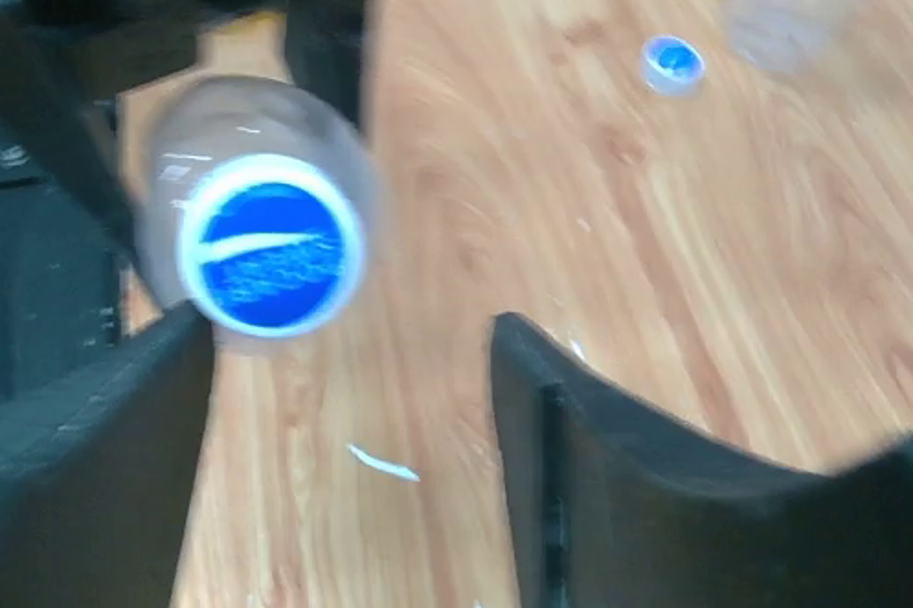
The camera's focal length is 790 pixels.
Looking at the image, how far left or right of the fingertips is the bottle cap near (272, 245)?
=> It comes to 1.2cm left.
